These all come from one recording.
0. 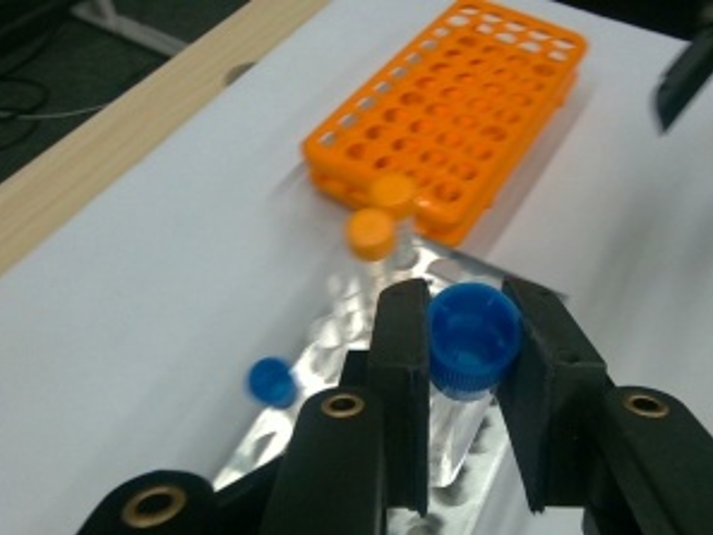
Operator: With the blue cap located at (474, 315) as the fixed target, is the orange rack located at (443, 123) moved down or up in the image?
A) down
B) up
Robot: A
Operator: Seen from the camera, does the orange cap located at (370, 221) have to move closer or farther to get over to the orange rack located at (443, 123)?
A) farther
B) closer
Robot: A
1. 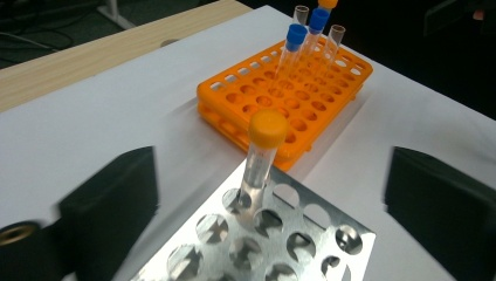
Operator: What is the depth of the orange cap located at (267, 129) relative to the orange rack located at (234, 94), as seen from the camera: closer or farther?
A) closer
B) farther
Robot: A
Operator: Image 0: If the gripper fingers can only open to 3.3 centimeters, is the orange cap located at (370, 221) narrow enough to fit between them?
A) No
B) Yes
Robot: B
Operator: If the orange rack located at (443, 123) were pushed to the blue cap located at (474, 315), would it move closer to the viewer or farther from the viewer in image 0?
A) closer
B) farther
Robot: A
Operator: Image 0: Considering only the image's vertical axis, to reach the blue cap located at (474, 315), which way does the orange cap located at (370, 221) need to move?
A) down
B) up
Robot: A
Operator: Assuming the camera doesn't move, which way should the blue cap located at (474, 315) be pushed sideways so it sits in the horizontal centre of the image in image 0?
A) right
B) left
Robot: B
